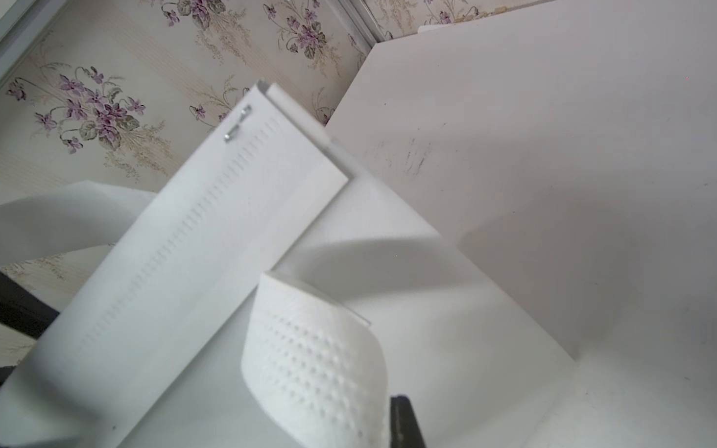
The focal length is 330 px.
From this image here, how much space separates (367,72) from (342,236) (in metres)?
0.614

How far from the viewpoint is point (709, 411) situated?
0.177 meters

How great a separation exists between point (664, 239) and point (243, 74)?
2.075 ft

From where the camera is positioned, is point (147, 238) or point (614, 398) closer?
point (147, 238)

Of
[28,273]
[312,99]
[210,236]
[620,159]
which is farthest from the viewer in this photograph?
[312,99]

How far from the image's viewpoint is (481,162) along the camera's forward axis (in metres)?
0.370

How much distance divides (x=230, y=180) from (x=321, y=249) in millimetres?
36

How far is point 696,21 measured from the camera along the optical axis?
28.6 centimetres

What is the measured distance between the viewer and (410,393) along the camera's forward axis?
14.4 centimetres

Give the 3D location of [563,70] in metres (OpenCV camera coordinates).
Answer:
(0.232, -0.161, 0.356)

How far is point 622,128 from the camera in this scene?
0.284m

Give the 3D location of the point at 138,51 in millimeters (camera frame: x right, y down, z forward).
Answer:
(-328, -242, 519)

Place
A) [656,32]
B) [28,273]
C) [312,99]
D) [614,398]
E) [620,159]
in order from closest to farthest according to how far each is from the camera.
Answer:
1. [614,398]
2. [620,159]
3. [656,32]
4. [28,273]
5. [312,99]

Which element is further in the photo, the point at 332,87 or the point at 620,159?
the point at 332,87

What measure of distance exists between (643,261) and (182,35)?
2.161 ft

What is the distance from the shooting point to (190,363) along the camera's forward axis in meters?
0.121

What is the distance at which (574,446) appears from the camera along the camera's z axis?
0.208m

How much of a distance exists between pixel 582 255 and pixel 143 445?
0.297m

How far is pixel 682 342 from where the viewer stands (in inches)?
7.72

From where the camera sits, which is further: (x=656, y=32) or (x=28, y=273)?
(x=28, y=273)

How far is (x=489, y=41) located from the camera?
1.516ft

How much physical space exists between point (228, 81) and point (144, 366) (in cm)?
57.9

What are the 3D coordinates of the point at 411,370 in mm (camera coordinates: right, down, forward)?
(23, 59, 139)
